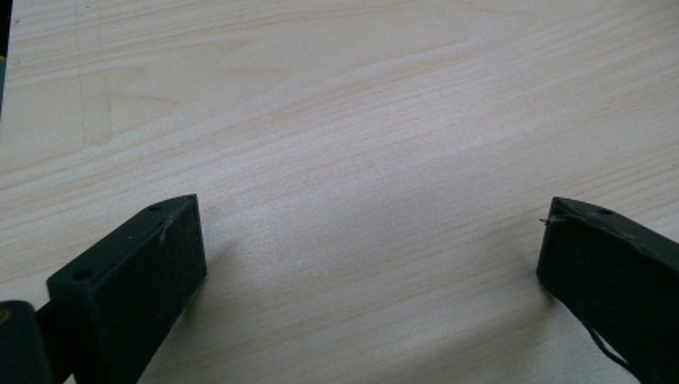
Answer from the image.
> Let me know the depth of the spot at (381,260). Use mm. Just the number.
105
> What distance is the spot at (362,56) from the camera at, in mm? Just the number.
142
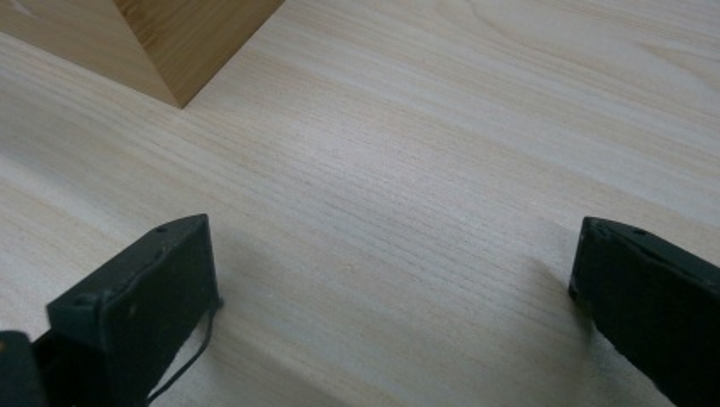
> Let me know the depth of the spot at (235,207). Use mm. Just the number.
108
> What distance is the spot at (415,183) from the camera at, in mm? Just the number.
112
